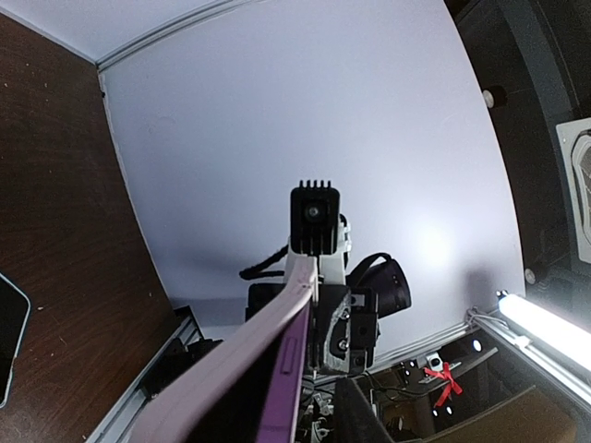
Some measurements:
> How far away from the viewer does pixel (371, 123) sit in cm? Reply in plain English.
It's 70.5 cm away.
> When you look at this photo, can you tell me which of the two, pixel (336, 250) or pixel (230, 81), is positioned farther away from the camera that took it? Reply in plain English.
Pixel (230, 81), I'd say.
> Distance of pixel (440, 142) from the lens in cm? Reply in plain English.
Around 71.2 cm.
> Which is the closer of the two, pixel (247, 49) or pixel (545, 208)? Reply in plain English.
Pixel (247, 49), by the look of it.
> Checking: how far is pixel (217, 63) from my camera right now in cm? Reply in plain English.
Estimated at 67.9 cm.
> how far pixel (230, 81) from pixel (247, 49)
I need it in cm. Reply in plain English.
About 9.6 cm apart.
